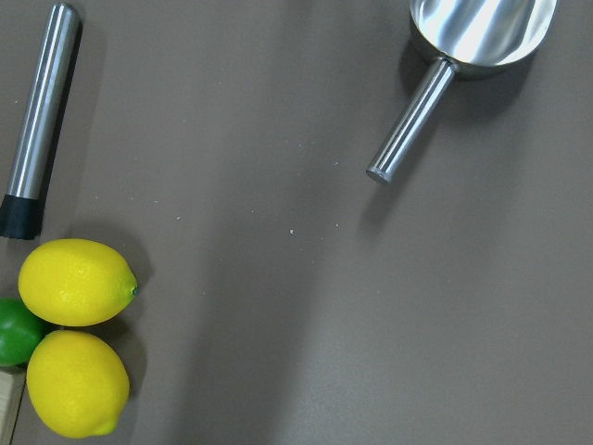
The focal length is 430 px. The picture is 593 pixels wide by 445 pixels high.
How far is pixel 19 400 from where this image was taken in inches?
14.74

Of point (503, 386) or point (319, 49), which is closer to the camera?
point (503, 386)

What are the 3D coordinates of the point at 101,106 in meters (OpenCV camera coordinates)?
(-0.173, -0.101, 0.377)

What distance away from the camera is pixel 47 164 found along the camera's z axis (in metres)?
0.382

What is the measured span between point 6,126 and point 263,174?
0.245m

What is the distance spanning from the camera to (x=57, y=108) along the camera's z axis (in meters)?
0.373

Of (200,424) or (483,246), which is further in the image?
(200,424)

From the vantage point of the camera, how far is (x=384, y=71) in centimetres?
34.3

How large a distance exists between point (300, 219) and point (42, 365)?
0.222 metres

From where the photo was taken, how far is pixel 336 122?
34.7 cm

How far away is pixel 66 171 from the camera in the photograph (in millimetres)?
379

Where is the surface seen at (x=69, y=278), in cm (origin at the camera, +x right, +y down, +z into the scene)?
(-16.6, 4.2, 31.2)

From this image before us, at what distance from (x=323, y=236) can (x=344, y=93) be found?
0.386 feet

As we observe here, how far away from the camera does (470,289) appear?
12.89 inches

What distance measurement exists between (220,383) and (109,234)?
0.158 meters

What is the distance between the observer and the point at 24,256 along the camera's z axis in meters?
0.381

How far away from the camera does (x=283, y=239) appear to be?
0.349m

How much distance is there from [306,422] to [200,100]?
0.913ft

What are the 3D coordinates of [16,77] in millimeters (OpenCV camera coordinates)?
(-257, -131, 390)

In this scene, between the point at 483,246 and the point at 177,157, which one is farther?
the point at 177,157

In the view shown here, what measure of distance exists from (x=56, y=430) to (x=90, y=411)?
0.030m
